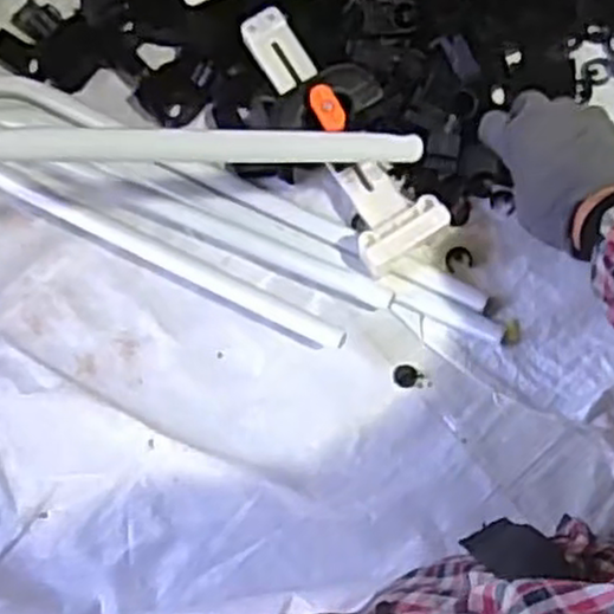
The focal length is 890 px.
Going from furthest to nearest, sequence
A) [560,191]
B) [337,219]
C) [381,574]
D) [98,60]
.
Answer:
1. [98,60]
2. [337,219]
3. [381,574]
4. [560,191]

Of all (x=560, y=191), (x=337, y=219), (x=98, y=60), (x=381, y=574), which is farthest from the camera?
(x=98, y=60)

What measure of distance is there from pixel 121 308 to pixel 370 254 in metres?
0.197

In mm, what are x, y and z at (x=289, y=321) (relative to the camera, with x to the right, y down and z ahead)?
(-12, 11, 643)

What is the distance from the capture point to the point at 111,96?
71.8 cm

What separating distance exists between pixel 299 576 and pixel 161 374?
17.8 cm

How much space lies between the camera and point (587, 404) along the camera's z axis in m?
0.569

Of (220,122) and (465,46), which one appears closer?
(465,46)

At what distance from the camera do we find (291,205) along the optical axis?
66.1cm

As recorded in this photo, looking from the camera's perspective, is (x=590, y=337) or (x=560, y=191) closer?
(x=560, y=191)

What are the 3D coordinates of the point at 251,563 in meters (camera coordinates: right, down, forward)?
(-0.038, 0.180, 0.619)

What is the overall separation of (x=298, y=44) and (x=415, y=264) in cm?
17.5

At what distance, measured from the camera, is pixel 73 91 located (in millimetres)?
726

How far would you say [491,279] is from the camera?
619 millimetres

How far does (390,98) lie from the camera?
0.628 meters

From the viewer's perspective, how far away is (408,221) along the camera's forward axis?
0.597m

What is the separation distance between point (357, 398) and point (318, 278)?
0.092 metres

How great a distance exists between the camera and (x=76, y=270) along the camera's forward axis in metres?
0.695

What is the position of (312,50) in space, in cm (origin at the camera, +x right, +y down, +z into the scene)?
(0.6, -18.3, 65.3)

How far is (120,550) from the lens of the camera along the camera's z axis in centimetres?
64.3

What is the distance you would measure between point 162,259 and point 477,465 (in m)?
0.275

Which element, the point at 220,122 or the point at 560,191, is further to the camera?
the point at 220,122

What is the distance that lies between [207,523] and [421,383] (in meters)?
0.181
